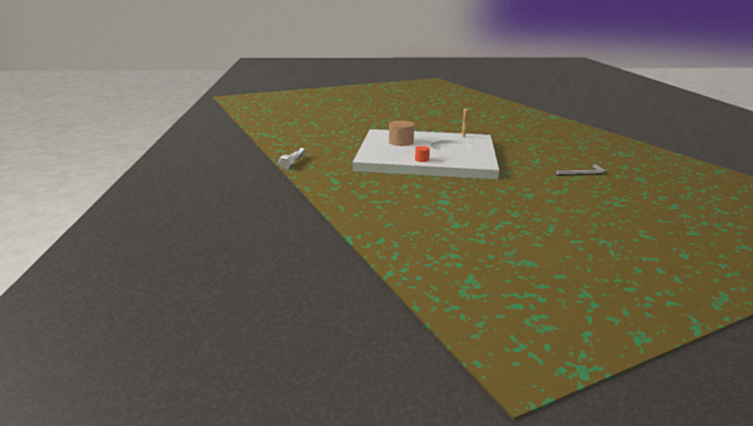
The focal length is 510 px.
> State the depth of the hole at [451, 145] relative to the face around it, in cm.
0.4cm.
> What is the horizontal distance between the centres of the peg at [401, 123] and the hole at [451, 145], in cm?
5.3cm.
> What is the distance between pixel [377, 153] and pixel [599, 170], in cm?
21.2cm.
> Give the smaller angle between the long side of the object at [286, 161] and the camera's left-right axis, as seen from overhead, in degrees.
72 degrees.
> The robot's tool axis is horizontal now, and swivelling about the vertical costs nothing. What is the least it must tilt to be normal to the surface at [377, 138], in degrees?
90 degrees.
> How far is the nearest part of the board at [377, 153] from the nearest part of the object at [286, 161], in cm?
5.4cm.
